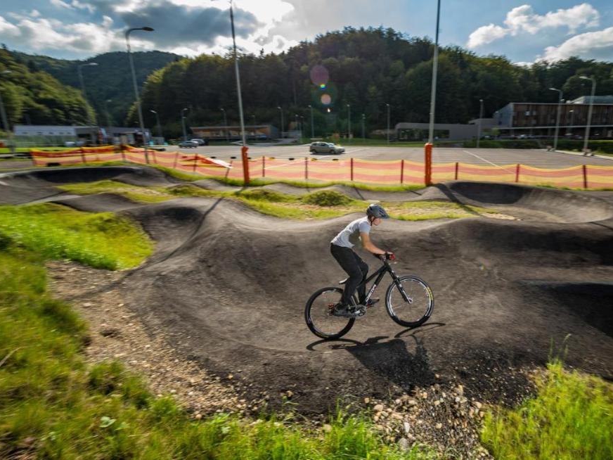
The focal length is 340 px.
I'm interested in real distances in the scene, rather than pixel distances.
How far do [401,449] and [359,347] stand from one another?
205cm

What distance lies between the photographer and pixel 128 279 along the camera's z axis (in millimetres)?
9373

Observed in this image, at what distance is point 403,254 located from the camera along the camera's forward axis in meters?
10.0

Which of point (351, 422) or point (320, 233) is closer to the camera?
point (351, 422)

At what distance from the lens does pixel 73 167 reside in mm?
28074

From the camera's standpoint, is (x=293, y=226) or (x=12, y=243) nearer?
(x=12, y=243)

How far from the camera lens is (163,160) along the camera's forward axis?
4032 cm

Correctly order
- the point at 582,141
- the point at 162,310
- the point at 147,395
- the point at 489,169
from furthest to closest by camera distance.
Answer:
the point at 582,141
the point at 489,169
the point at 162,310
the point at 147,395

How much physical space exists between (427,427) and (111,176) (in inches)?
1119

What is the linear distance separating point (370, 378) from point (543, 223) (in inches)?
354

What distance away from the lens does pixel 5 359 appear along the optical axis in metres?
4.62

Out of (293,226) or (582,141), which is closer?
(293,226)

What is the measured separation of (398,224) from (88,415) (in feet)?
34.3

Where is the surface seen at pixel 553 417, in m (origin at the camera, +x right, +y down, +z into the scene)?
(3.38, 2.56, 4.23)

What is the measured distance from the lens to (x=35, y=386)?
4364mm

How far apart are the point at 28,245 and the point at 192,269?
144 inches

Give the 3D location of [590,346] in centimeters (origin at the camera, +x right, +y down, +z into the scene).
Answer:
(520, 213, 557)

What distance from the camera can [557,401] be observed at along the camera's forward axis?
4.47m

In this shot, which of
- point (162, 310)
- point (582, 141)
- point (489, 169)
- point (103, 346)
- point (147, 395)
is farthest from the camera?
point (582, 141)

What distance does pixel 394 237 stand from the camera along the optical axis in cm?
1069

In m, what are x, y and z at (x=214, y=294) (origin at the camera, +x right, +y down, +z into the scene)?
(-2.14, 1.56, 8.77)

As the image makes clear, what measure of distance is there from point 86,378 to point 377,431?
150 inches

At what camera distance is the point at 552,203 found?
15.7 meters
